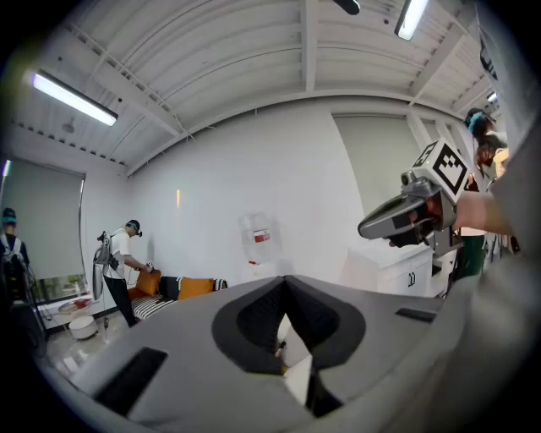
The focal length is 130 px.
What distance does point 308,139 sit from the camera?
51.68 inches

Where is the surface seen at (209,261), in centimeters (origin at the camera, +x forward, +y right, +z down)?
(135.3, -81.9, 57.9)

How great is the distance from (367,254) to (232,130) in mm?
2025

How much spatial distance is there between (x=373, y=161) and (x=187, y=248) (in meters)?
2.57

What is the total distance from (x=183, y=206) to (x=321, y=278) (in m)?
1.88

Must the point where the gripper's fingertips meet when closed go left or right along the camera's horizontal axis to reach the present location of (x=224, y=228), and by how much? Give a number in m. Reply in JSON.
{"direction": "left", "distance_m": 0.609}

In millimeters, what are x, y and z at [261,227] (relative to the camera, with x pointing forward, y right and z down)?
(1071, -139, 118)

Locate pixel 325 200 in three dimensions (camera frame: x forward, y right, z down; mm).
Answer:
(1236, 474, -125)

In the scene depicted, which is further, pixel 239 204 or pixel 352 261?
pixel 239 204

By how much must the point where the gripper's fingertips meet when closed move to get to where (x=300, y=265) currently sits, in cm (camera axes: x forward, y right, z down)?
(110.4, 21.8, 46.9)

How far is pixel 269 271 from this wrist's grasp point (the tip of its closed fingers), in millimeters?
934

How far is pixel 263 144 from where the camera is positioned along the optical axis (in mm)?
1380

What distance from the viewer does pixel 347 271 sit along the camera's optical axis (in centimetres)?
114.2

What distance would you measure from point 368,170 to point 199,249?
224.9cm

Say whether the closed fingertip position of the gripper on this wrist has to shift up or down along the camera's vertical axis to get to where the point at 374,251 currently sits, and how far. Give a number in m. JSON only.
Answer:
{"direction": "down", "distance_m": 0.260}

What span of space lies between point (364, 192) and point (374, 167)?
378 mm

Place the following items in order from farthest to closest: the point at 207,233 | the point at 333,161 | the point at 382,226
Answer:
the point at 207,233
the point at 333,161
the point at 382,226

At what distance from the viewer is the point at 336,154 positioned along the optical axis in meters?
1.26

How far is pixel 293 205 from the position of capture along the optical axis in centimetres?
127.4

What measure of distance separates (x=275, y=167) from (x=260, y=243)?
31.85 inches

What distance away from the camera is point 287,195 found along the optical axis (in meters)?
1.29

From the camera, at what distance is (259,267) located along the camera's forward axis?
0.99 metres

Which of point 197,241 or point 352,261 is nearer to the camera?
point 352,261

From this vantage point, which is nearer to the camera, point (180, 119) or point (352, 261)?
point (352, 261)

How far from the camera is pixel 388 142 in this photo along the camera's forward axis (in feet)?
4.14

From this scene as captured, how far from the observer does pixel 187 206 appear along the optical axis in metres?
1.46

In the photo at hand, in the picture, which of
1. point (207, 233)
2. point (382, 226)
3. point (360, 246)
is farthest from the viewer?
point (207, 233)
